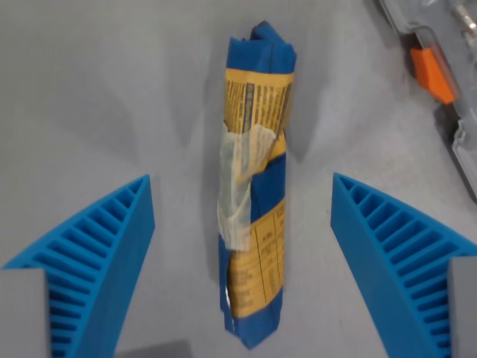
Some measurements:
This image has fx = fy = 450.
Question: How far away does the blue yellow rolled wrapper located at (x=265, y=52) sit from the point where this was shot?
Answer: 17.2 cm from the camera.

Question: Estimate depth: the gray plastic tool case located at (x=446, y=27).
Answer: It's about 18.5 cm away.

